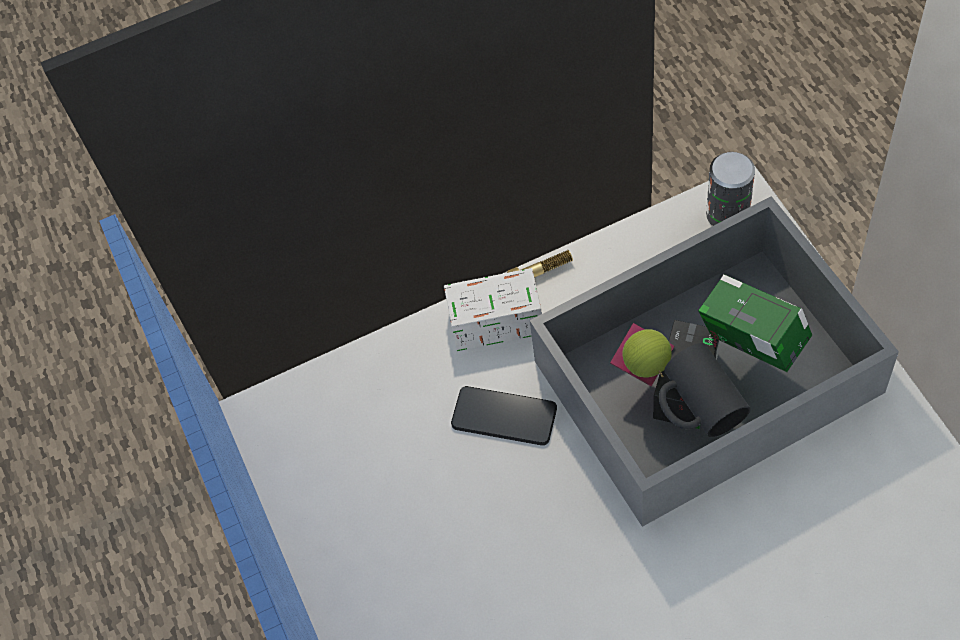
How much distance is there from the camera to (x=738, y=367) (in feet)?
6.676

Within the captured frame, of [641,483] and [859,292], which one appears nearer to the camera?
[641,483]

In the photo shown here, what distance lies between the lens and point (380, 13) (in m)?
2.089

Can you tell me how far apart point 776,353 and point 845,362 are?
202 mm

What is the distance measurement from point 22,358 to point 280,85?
4.281 feet

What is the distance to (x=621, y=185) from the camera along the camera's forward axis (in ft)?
9.012

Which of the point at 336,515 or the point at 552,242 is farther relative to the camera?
the point at 552,242

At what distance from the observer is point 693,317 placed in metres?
2.084

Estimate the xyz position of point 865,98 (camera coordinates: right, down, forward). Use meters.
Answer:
(0.889, -0.511, 3.260)

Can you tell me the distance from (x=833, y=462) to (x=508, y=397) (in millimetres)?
463

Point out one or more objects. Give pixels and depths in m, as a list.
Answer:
- phone (504, 415): 2.026 m
- mug (703, 392): 1.870 m

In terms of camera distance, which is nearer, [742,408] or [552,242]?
[742,408]

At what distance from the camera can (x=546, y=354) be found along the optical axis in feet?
6.479

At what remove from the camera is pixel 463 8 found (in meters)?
2.158

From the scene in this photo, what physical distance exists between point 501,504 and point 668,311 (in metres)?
0.388

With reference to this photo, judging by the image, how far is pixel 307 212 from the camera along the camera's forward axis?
2.384m

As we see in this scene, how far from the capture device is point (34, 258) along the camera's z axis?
325.4cm

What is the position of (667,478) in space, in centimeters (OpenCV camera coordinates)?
(24.3, 20.6, 183.4)
